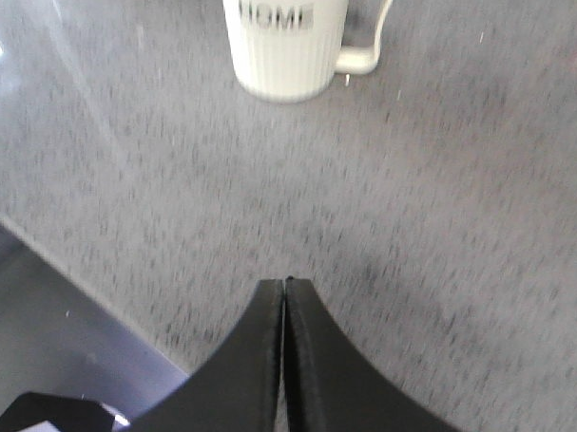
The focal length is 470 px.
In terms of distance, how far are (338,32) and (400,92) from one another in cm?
6.5

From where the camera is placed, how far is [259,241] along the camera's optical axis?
0.890 ft

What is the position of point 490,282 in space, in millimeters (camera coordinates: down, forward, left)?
(36, 262, -111)

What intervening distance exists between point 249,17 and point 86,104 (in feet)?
0.434

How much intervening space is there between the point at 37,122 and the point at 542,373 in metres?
0.333

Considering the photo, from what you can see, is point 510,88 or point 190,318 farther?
point 510,88

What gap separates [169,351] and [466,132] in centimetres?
23.0

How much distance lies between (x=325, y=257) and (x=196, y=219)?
0.080 metres

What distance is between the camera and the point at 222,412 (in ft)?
0.205

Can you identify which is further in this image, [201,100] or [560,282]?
[201,100]

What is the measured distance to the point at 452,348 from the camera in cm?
24.4

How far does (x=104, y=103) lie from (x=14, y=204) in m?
0.089

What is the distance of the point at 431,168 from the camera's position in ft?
0.980

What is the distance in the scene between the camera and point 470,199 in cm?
28.8

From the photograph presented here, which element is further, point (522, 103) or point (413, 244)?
point (522, 103)

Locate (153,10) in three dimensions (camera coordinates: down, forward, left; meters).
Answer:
(-0.163, 0.367, 0.107)

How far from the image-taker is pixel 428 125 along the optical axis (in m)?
0.316

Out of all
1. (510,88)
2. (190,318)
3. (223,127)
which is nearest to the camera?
(190,318)

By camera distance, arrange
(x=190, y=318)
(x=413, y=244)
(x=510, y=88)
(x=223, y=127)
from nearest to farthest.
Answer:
1. (x=190, y=318)
2. (x=413, y=244)
3. (x=223, y=127)
4. (x=510, y=88)

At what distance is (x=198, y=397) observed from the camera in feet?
0.218

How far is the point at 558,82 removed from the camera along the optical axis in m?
0.338

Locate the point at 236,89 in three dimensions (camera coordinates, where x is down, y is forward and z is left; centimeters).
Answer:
(-9.0, 33.0, 3.7)

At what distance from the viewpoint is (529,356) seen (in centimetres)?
24.3
